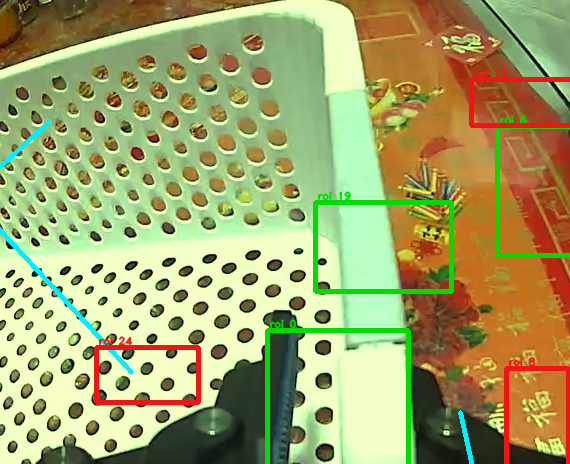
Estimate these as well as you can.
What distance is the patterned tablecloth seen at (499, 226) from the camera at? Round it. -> 24 cm
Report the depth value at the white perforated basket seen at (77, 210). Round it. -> 25 cm
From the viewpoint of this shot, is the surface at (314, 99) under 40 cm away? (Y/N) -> Y
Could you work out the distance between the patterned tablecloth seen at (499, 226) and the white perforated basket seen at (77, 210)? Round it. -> 23 cm
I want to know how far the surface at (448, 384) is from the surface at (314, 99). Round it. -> 13 cm
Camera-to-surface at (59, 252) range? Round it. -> 27 cm
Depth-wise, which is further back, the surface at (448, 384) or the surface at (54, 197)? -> The surface at (54, 197)
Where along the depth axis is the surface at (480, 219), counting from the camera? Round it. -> 25 cm
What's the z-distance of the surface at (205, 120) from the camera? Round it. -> 21 cm
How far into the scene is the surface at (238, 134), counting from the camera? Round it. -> 21 cm
